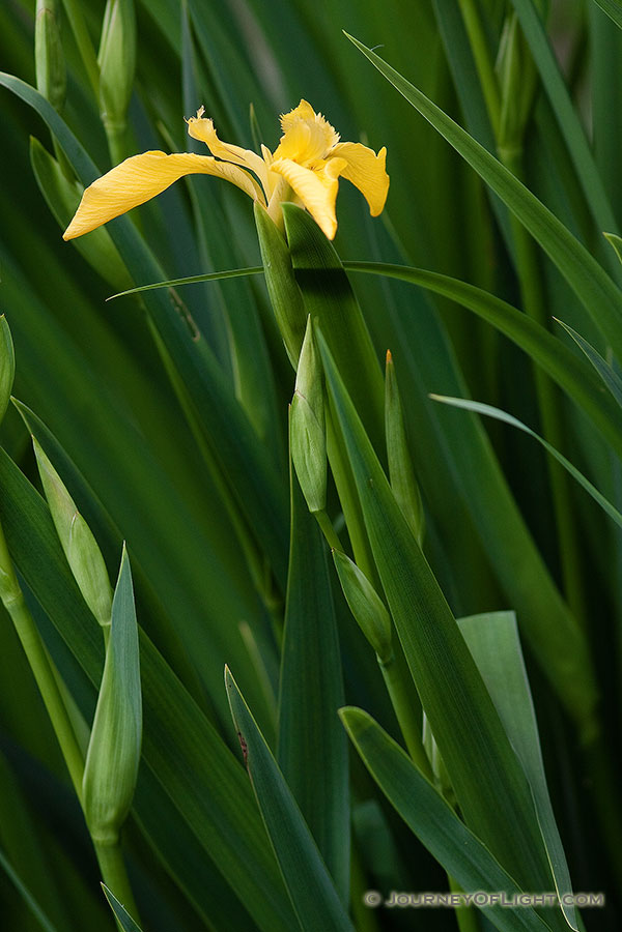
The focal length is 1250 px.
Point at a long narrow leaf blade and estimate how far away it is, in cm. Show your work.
Position in the image: (444, 666)
Edge pixels: (319, 339), (535, 885)
Span in the image = √((535 - 319)² + (885 - 339)²) = 587 px
Physical span ≈ 15.8 cm
Distance from the camera = focal length · physical span / span in the image = 1250 · 15.8 / 587 = 33.6 cm
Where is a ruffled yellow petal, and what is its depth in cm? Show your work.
Position in the image: (148, 184)
Edge pixels: (78, 207), (239, 168)
Span in the image = √((239 - 78)² + (207 - 168)²) = 166 px
Physical span ≈ 4.3 cm
Distance from the camera = focal length · physical span / span in the image = 1250 · 4.3 / 166 = 32.4 cm
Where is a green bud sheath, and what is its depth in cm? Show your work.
Position in the image: (115, 723)
Edge pixels: (105, 843), (123, 547)
Span in the image = √((123 - 105)² + (843 - 547)²) = 297 px
Physical span ≈ 7.6 cm
Distance from the camera = focal length · physical span / span in the image = 1250 · 7.6 / 297 = 32.0 cm
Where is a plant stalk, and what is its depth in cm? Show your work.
Position in the image: (116, 875)
Edge pixels: (103, 842), (139, 924)
Span in the image = √((139 - 103)² + (924 - 842)²) = 90 px
Physical span ≈ 2.4 cm
Distance from the camera = focal length · physical span / span in the image = 1250 · 2.4 / 90 = 33.3 cm
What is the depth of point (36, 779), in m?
0.424
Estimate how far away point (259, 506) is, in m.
0.425
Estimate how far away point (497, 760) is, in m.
0.344
